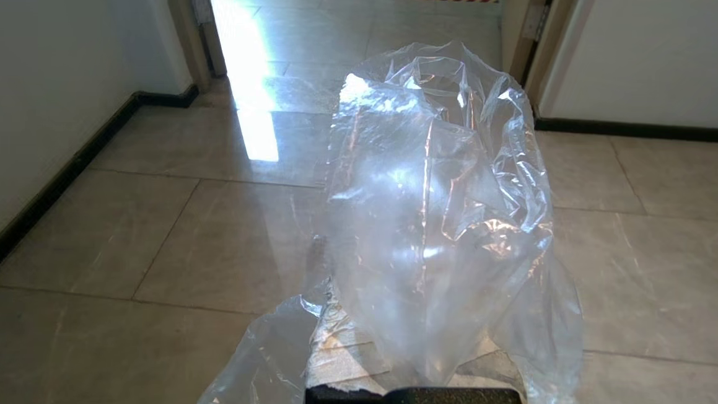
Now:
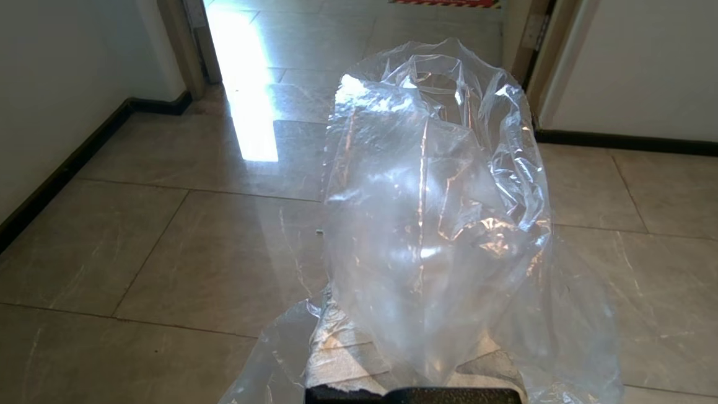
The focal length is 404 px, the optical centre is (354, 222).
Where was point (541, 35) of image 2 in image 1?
[541, 26]
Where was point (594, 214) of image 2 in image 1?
[594, 197]
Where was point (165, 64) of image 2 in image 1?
[173, 57]
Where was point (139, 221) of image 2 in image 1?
[153, 209]
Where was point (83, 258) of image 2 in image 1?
[101, 245]
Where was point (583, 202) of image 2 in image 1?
[584, 186]
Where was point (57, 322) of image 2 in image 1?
[79, 305]
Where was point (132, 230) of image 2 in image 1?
[146, 218]
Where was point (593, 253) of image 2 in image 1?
[594, 234]
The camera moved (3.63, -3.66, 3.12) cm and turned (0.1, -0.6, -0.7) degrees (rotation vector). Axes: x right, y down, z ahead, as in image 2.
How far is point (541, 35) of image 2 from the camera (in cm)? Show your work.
In image 1: (541, 26)
Lens distortion: small
Without the rotation = (541, 26) rotated by (-0.1, 0.6, 0.7) degrees = (548, 28)
Parallax in x = 548 - 541 = 7 px, too small to triangulate
Estimated depth: about 122.2 cm
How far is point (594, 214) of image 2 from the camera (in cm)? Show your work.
In image 1: (594, 197)
Lens distortion: small
Without the rotation = (594, 197) rotated by (-0.1, 0.6, 0.7) degrees = (600, 201)
Parallax in y = 201 - 214 = -13 px
Pixels from centre = 201 - 222 = -21 px
Depth = (focal length * move down - pixels from centre * move ahead) / parallax = (404 * (-3.66) - (-21) * 3.12) / (-13) = (-1478.64 - (-65.52)) / (-13) = -1413.12 / (-13) = 108.7 cm
